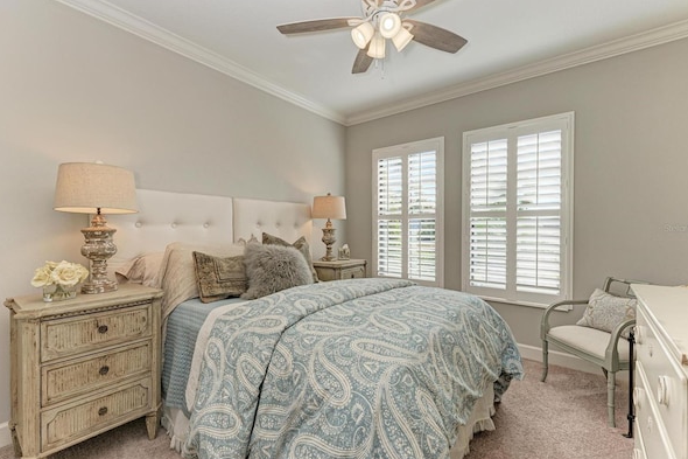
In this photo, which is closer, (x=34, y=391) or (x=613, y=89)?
(x=34, y=391)

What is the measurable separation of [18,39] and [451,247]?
12.3ft

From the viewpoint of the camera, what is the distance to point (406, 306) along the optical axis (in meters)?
1.85

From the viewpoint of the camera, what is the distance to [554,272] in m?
3.10

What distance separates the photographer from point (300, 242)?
3.04m

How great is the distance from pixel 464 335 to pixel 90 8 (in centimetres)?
302

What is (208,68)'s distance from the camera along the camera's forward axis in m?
2.91

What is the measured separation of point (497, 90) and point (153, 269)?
11.2 ft

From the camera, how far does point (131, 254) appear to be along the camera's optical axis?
90.4 inches

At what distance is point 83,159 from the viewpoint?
2160 mm

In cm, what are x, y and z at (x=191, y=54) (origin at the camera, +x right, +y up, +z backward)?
(-125, 143, -276)

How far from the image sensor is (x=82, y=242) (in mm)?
2153

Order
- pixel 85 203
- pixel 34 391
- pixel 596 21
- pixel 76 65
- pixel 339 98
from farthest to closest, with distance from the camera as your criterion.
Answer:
1. pixel 339 98
2. pixel 596 21
3. pixel 76 65
4. pixel 85 203
5. pixel 34 391

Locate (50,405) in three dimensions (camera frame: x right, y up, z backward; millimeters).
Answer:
(-1342, -806, -1526)

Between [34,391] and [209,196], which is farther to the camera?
[209,196]

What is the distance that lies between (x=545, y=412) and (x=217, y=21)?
350 cm

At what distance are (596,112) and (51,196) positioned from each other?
405 centimetres

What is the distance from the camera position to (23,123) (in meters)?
1.92

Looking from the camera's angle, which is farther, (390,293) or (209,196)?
(209,196)

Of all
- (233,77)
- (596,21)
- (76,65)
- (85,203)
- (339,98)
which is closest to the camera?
(85,203)

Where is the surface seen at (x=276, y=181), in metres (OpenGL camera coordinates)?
(-0.71, 0.50, -3.58)

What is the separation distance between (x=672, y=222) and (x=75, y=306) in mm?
3879

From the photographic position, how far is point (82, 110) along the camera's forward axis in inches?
84.8
